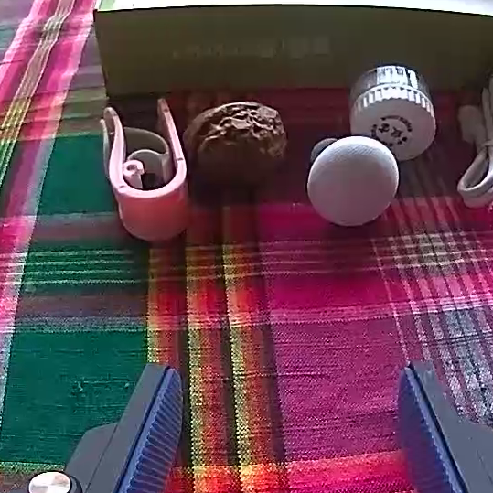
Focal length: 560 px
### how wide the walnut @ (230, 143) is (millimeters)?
roughly 29 millimeters

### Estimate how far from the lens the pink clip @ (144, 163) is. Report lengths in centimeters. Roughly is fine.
Looks like 16 centimeters.

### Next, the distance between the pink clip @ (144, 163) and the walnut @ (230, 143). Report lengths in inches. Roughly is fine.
I'd say 1 inch.

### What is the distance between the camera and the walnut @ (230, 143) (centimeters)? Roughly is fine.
I'd estimate 16 centimeters.

